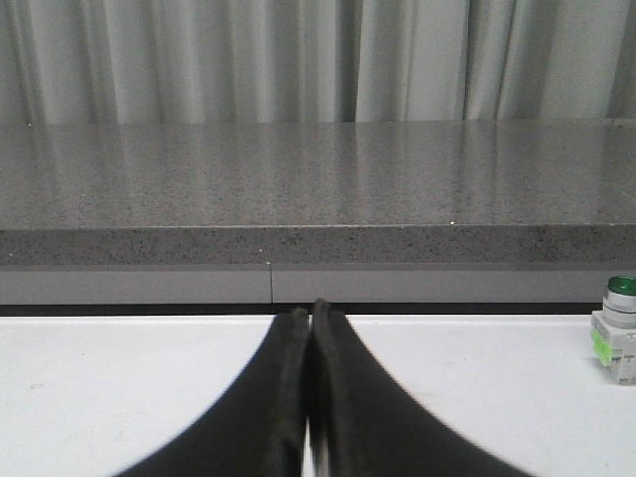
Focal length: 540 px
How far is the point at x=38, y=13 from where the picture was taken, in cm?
The depth is 103.7 centimetres.

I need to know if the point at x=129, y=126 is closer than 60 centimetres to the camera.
no

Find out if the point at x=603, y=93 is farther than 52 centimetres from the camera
yes

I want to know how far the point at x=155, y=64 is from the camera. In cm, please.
It's 110.0 centimetres away.

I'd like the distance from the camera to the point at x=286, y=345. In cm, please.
I'd say 10.5 centimetres.

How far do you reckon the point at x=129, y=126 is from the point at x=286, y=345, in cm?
Approximately 110.4 centimetres.

